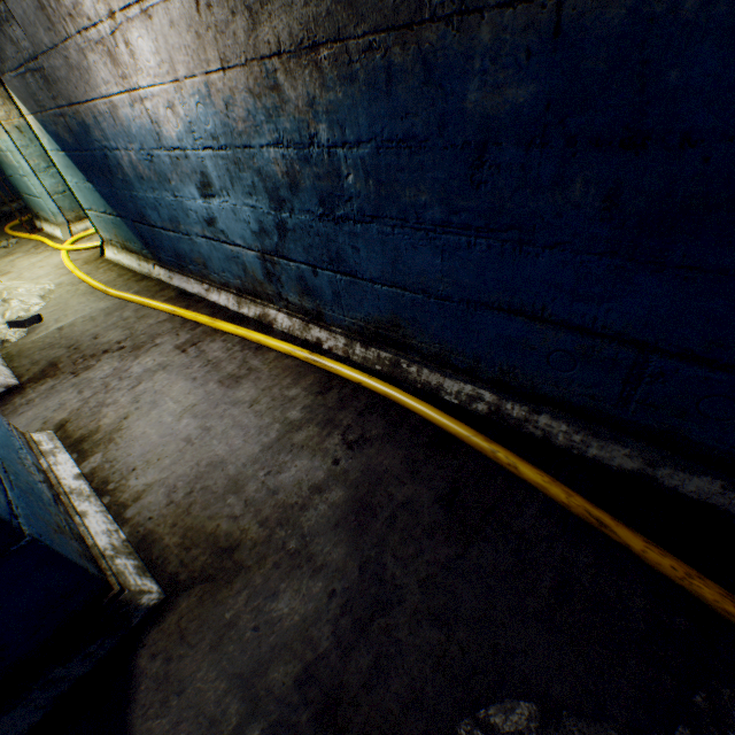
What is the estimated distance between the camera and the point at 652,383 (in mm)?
1359

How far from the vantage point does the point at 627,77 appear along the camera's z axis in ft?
3.08

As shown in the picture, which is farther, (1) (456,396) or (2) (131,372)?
(2) (131,372)

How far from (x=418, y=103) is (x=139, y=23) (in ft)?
5.91

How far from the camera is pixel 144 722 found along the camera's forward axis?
1.23 m

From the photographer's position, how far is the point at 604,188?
1105 millimetres

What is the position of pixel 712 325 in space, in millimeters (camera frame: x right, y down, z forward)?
(1067, -130, 1136)

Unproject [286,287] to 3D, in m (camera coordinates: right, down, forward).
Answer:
(-0.58, -0.57, 2.62)

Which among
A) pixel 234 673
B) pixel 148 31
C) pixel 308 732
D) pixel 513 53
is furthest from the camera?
pixel 148 31

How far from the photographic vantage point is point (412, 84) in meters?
1.28

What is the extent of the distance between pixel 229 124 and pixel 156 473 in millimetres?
1947

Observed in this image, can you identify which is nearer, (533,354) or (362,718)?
(362,718)

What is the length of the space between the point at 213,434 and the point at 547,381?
6.03 feet

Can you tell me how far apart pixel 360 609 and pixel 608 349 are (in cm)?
135

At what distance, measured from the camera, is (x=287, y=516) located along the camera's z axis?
5.61 feet

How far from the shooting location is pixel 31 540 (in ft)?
3.73

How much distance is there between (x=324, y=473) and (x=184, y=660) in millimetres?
868

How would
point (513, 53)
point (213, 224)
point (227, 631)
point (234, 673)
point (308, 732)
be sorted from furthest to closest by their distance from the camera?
point (213, 224)
point (227, 631)
point (234, 673)
point (308, 732)
point (513, 53)

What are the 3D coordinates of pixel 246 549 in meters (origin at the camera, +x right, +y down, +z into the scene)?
(-0.54, 0.80, 1.62)

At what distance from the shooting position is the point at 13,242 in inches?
248

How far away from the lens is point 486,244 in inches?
57.2

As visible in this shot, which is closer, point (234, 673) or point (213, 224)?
point (234, 673)

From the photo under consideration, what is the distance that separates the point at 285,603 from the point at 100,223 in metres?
5.07
